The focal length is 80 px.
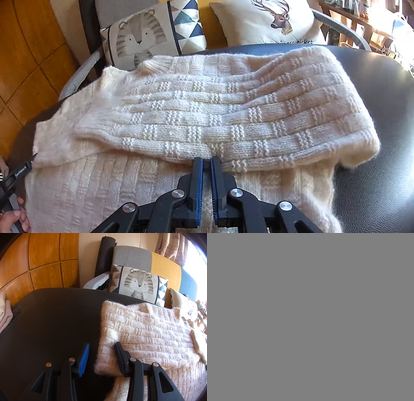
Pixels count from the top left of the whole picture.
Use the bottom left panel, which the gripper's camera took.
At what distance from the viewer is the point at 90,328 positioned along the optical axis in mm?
170

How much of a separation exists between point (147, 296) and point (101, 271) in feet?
1.781

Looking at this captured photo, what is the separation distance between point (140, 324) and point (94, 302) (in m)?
0.153

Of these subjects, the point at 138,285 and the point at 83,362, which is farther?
the point at 138,285

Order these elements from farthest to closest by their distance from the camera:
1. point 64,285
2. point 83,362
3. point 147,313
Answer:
point 64,285 → point 147,313 → point 83,362

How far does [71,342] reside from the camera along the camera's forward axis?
5.70 inches

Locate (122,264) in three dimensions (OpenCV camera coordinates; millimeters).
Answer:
(194, -549, 587)

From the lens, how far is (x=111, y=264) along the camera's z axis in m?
0.669

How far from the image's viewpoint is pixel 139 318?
0.143 m

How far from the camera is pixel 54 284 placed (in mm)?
641

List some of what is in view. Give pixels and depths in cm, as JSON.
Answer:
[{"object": "table", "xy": [51, 323], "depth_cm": 17.6}]

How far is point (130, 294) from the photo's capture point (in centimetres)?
57.1

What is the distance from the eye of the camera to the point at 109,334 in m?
0.120

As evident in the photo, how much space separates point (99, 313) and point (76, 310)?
0.064 m

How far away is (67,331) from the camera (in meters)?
0.161

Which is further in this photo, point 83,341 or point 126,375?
point 83,341

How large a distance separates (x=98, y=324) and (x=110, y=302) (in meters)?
0.056

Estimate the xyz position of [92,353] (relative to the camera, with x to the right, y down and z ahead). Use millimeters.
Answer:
(-17, 54, 132)
